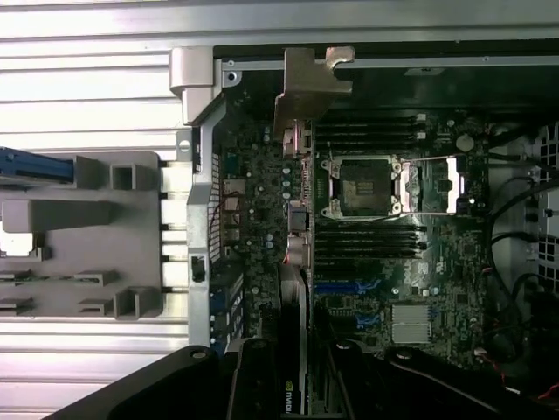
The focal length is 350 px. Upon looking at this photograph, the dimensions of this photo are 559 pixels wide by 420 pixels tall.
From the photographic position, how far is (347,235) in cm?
40.4

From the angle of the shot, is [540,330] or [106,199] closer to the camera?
[540,330]

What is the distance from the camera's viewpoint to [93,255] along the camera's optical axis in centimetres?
43.6

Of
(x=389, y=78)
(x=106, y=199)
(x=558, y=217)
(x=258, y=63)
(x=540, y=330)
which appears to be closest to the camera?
(x=258, y=63)

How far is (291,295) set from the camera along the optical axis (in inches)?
5.54

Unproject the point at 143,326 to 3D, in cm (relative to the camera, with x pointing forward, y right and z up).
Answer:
(44.3, -17.5, -14.6)

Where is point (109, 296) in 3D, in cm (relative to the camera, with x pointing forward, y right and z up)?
(43.3, -21.5, -10.4)

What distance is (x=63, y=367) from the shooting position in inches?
17.69

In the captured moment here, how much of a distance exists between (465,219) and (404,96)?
0.523 feet

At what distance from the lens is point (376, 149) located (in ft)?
1.309

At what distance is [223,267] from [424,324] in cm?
24.3

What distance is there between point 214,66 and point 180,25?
0.731ft

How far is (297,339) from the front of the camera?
0.437ft

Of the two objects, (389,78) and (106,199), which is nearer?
(389,78)

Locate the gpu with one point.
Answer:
[296,227]

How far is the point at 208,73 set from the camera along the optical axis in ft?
0.842

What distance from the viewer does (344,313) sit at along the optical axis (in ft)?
1.337

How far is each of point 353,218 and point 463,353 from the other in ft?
0.680
